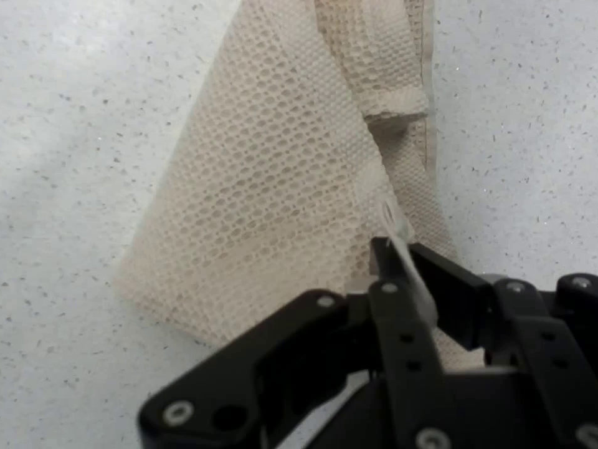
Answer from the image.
The range from the camera to the surface at (x=14, y=319) is 25.6 cm.
The surface at (x=58, y=212) sits 24.7 cm from the camera.
The front-to-back separation from the surface at (x=397, y=242) back to the surface at (x=60, y=396) is 11.0 cm.
Subtracting the depth of the surface at (x=398, y=273) from that of the surface at (x=89, y=130) gives 9.7 cm.
The distance from the camera to the surface at (x=11, y=136) is 23.4 cm.
distance from the surface at (x=89, y=130) to the surface at (x=398, y=273) is roughly 18.1 cm
The surface at (x=11, y=136) and the surface at (x=58, y=212) are 4.3 cm apart.
